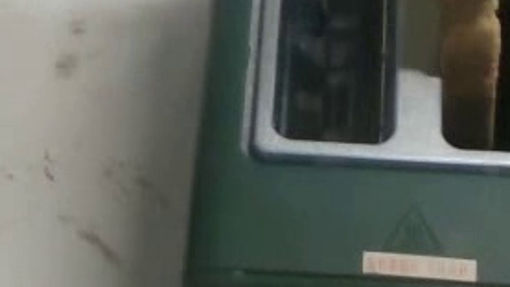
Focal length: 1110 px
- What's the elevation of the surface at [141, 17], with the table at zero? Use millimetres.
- approx. 0mm
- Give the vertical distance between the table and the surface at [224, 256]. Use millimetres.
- approx. 156mm
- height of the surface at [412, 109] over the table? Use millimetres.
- approx. 157mm
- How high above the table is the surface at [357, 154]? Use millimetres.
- approx. 158mm
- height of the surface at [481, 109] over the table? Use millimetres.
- approx. 147mm
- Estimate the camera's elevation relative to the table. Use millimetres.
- approx. 437mm
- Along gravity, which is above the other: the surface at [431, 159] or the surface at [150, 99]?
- the surface at [431, 159]
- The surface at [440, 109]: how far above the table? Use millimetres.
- approx. 157mm
